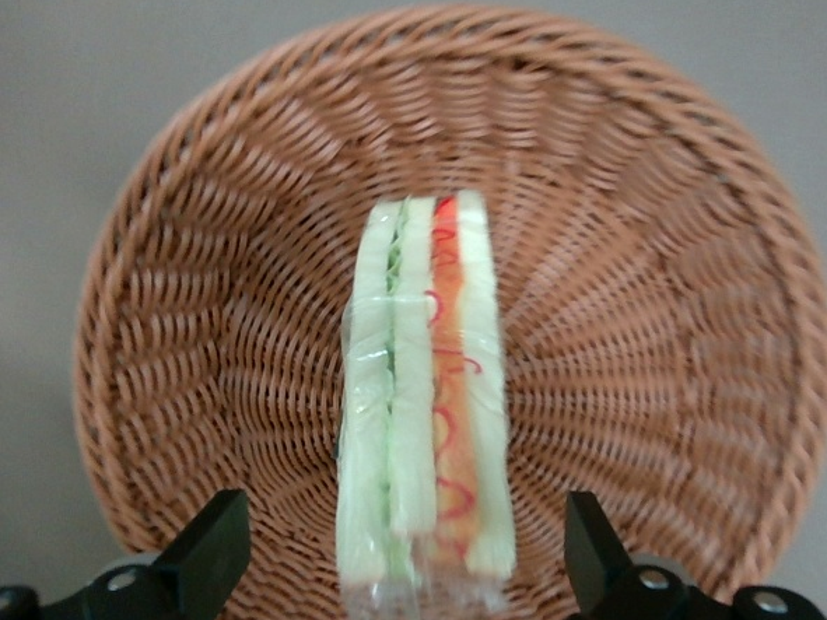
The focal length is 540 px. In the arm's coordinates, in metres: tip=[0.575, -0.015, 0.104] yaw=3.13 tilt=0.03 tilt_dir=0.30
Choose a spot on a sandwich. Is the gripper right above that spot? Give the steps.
Sandwich: at (421, 419)
Going straight down, the gripper lands at: (411, 500)
Error right in the image ≈ 0.004 m
Error up in the image ≈ 0.026 m
Image right, in the arm's axes = (cos(yaw), sin(yaw)) = (cos(3.13), sin(3.13)) = (-1.000, 0.012)
Image up, in the arm's axes = (-sin(yaw), cos(yaw)) = (-0.012, -1.000)
Move = error right * image right + error up * image up = 0.004 * (-1.000, 0.012) + 0.026 * (-0.012, -1.000) = (-0.004, -0.026) m
Goal = tip + move = (0.575, -0.015) + (-0.004, -0.026) = (0.571, -0.041) m
Length of the move = sqrt((-0.004)^2 + (-0.026)^2) = 0.026 m
Lined up (within 0.02 m)? 0.026 >= 0.02, so no
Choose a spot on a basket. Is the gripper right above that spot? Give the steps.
Basket: at (658, 335)
Going straight down, the gripper lands at: (411, 500)
Error right in the image ≈ 0.104 m
Error up in the image ≈ 0.032 m
Image right, in the arm's axes = (cos(yaw), sin(yaw)) = (cos(3.13), sin(3.13)) = (-1.000, 0.012)
Image up, in the arm's axes = (-sin(yaw), cos(yaw)) = (-0.012, -1.000)
Move = error right * image right + error up * image up = 0.104 * (-1.000, 0.012) + 0.032 * (-0.012, -1.000) = (-0.104, -0.031) m
Goal = tip + move = (0.575, -0.015) + (-0.104, -0.031) = (0.471, -0.046) m
Length of the move = sqrt((-0.104)^2 + (-0.031)^2) = 0.109 m
Lined up (within 0.02 m)? 0.109 >= 0.02, so no
